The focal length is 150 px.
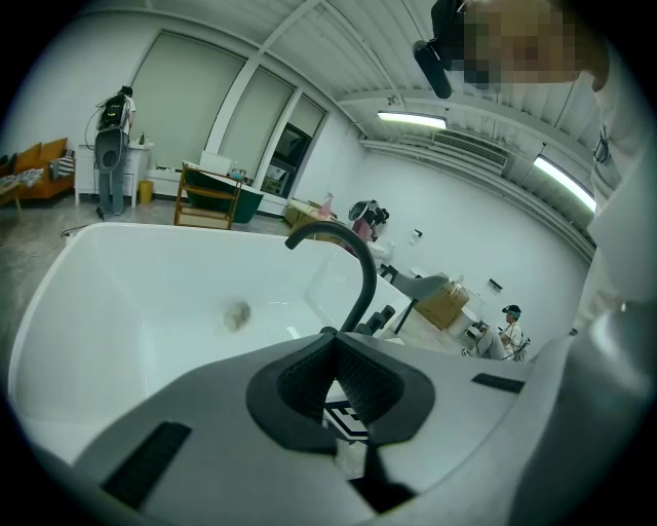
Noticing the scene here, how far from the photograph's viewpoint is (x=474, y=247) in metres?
2.182

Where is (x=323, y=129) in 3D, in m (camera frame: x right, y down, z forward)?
(-0.131, -2.666, 2.603)

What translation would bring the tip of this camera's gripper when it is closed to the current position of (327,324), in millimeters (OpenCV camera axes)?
(-24, 379, 901)

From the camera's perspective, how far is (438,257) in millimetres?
2613

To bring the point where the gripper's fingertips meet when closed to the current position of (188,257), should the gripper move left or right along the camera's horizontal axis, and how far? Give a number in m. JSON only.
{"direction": "left", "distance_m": 0.612}

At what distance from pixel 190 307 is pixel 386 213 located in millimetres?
3413

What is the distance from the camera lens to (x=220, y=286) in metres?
0.671

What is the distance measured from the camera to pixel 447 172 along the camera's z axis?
233.1cm

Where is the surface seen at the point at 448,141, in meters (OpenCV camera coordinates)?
(1.894, -1.927, 1.756)

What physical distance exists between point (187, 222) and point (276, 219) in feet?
6.322

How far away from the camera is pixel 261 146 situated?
2247 millimetres

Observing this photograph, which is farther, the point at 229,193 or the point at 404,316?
the point at 229,193

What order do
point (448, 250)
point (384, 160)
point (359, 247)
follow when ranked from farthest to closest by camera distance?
point (384, 160) > point (448, 250) > point (359, 247)

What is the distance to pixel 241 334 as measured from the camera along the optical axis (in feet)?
2.236

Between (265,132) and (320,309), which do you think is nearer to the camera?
(320,309)

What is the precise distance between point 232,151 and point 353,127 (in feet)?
8.869

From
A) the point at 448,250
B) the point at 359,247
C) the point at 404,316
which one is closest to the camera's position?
the point at 359,247

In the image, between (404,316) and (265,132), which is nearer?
(404,316)

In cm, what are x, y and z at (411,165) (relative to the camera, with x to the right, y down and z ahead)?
(176.2, -207.3, 285.0)

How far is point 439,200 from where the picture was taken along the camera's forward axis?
8.358 feet

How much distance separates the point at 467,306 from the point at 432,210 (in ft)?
6.197

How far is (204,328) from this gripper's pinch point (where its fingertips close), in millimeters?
826

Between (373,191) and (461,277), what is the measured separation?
8.609ft

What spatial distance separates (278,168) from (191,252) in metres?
2.861

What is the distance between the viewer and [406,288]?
3.548 feet

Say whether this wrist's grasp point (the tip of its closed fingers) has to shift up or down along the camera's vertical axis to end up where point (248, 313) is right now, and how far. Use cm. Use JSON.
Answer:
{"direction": "down", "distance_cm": 24.4}

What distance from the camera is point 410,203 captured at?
293.8cm
